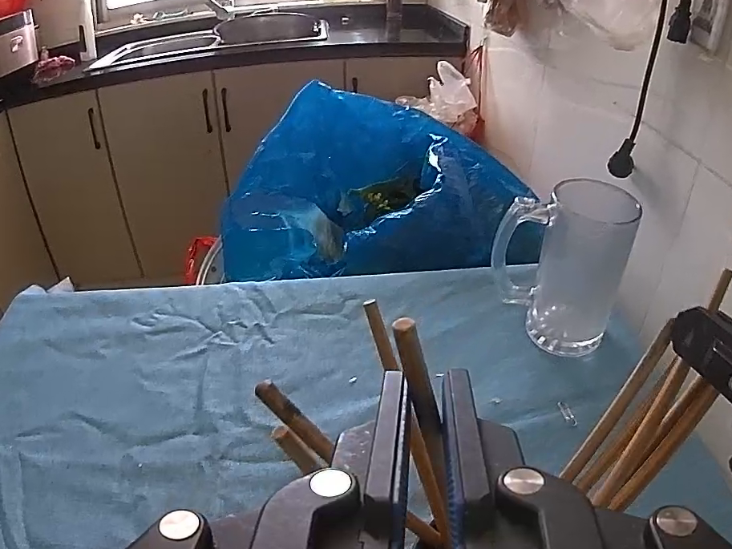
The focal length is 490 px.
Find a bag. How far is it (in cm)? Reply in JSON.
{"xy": [357, 183], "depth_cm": 77.0}
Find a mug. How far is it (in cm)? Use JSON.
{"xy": [558, 298], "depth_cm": 42.8}
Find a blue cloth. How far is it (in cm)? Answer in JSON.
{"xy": [108, 410], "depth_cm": 34.9}
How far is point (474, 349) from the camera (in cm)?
45.2
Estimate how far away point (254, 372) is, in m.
0.409
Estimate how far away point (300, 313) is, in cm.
47.3
